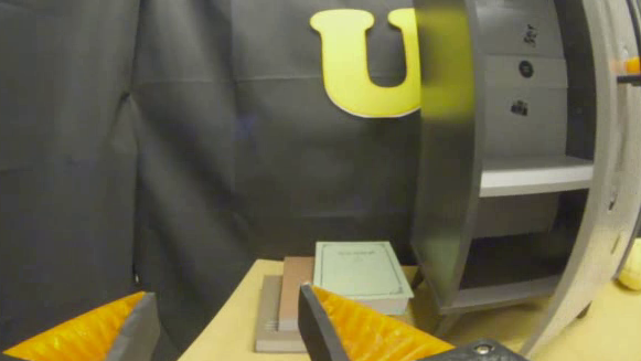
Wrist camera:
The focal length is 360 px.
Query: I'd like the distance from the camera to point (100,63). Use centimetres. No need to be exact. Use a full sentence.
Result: Looking through the camera, point (100,63) is about 76cm away.
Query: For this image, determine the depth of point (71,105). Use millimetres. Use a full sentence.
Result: The depth of point (71,105) is 664mm.
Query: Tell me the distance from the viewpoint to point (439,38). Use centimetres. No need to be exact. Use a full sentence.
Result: Point (439,38) appears at a camera distance of 56cm.
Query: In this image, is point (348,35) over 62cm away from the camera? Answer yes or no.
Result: yes
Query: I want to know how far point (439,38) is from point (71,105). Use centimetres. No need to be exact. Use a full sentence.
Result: Taking depth into account, point (439,38) and point (71,105) are 82cm apart.
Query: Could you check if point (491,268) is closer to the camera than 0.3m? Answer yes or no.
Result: no
